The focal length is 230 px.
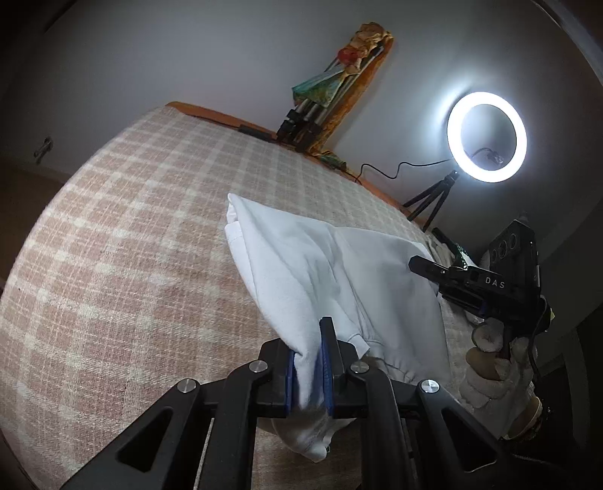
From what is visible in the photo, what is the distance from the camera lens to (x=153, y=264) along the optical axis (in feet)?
0.54

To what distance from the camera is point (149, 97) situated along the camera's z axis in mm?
339

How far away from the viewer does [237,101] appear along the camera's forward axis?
401 millimetres

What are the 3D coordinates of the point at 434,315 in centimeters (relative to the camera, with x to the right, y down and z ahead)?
(13.4, 5.6, 20.8)

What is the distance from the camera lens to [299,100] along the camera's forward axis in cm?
37.1

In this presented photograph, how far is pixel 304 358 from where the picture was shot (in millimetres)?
89

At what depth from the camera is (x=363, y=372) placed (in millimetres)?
73

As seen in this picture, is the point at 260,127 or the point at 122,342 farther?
the point at 260,127

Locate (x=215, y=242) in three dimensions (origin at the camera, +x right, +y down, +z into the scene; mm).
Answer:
(-86, -19, 213)

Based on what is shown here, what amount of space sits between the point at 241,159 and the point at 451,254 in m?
0.50

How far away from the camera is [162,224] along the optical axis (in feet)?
0.63

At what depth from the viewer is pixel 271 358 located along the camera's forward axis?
85mm

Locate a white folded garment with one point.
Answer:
[320, 264]

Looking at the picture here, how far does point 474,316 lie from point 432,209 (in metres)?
0.34

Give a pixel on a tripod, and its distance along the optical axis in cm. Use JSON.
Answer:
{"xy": [447, 182], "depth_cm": 53.5}

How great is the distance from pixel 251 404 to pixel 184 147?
337 millimetres

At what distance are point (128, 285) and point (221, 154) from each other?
0.24 metres

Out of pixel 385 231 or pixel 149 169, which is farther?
pixel 385 231

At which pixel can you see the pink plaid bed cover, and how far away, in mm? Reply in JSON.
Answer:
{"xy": [132, 264], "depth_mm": 154}

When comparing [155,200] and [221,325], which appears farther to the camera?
[155,200]
